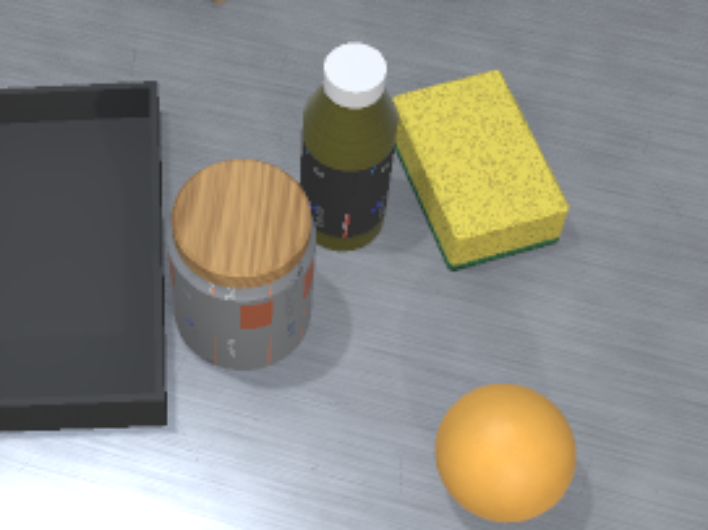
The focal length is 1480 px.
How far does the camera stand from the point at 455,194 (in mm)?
806

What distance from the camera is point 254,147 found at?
2.818 feet

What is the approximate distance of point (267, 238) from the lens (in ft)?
2.327

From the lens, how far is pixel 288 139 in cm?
86.3

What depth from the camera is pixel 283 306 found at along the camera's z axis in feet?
2.407

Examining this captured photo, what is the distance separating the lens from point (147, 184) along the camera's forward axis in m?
0.839
